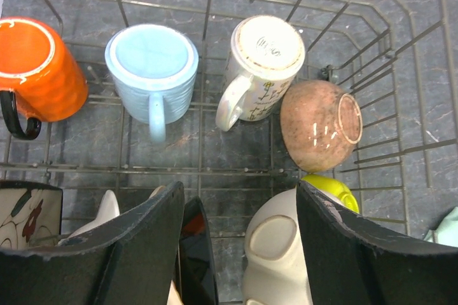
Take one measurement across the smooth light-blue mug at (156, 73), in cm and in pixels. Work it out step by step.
Physical size ≈ 10.7 cm
Opposite edges: (123, 101), (192, 44)
Size in the image = √((192 - 123)² + (101 - 44)²) = 89 px
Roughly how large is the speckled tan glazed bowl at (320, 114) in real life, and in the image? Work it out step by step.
Physical size ≈ 11.6 cm
Opposite edges: (313, 80), (330, 168)
Size in the image = √((330 - 313)² + (168 - 80)²) = 90 px
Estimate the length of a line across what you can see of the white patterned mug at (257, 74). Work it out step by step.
Physical size ≈ 7.7 cm
Opposite edges: (225, 68), (290, 81)
Size in the image = √((290 - 225)² + (81 - 68)²) = 66 px
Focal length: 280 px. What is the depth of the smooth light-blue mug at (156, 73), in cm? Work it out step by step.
Distance = focal length · physical size / size in the image = 280 · 10.7 / 89 = 33.7 cm
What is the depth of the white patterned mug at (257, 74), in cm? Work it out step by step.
Distance = focal length · physical size / size in the image = 280 · 7.7 / 66 = 32.7 cm
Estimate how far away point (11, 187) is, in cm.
18.4
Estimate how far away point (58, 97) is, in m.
0.31
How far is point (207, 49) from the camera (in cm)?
45.1
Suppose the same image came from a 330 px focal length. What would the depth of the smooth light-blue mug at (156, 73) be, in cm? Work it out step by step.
Distance = focal length · physical size / size in the image = 330 · 10.7 / 89 = 39.7 cm
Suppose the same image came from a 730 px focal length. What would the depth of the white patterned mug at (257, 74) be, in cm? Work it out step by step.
Distance = focal length · physical size / size in the image = 730 · 7.7 / 66 = 85.2 cm
